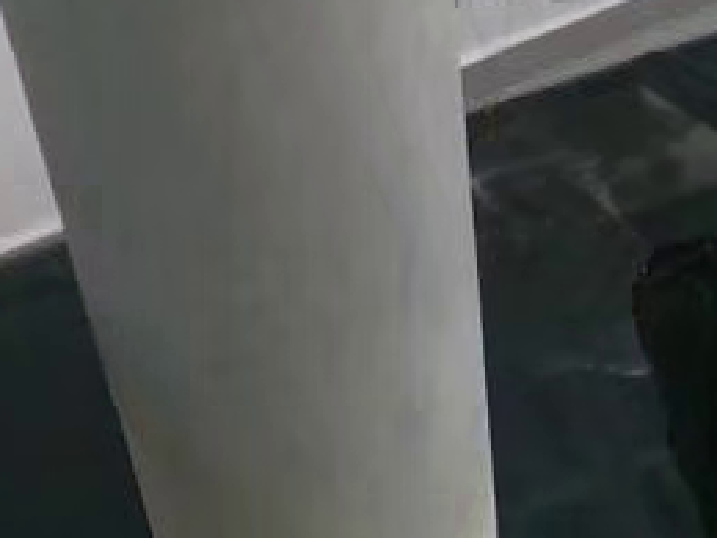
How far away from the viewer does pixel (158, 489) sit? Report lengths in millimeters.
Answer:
100 millimeters
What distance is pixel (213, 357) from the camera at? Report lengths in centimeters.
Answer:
9.0 centimeters
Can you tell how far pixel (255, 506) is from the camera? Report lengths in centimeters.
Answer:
9.6 centimeters
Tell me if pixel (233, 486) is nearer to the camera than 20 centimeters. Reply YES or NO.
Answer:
YES
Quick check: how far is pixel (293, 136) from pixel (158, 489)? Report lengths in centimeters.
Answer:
3.8 centimeters
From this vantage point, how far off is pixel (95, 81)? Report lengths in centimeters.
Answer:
8.0 centimeters
